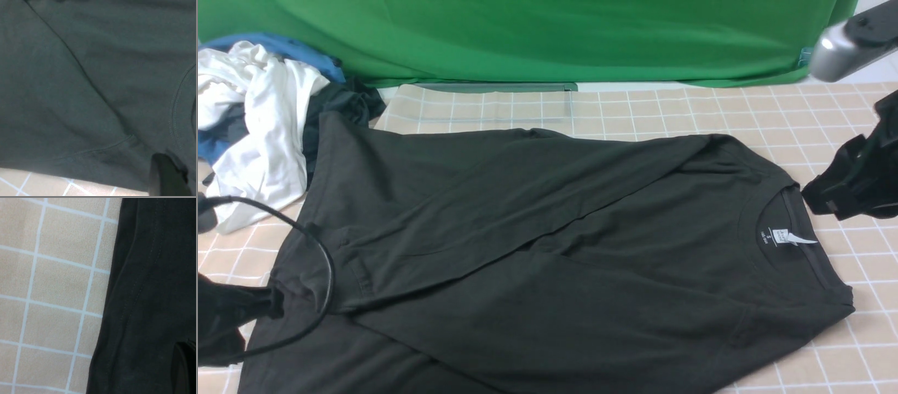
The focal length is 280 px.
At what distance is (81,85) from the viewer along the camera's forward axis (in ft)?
1.143

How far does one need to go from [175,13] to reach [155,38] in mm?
43

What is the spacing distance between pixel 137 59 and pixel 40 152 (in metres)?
0.167

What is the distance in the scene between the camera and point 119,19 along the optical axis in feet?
1.188

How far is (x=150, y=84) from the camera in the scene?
35.5 cm

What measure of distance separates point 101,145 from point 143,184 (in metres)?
0.069

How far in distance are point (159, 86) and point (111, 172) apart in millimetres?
123

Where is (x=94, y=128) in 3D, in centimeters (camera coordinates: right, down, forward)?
(-0.4, 3.8, 34.4)

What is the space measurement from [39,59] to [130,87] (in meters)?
0.121

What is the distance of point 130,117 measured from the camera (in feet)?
1.150

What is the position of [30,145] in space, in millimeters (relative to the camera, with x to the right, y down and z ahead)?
(-83, 58, 338)

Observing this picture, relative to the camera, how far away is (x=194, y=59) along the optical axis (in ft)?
1.185

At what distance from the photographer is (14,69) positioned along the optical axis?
1.139 ft

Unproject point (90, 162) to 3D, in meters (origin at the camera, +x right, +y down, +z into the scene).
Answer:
(-0.010, 0.079, 0.340)

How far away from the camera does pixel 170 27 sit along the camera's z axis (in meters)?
0.365

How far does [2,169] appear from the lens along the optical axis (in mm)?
338

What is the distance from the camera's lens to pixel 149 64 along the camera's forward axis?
1.174 feet
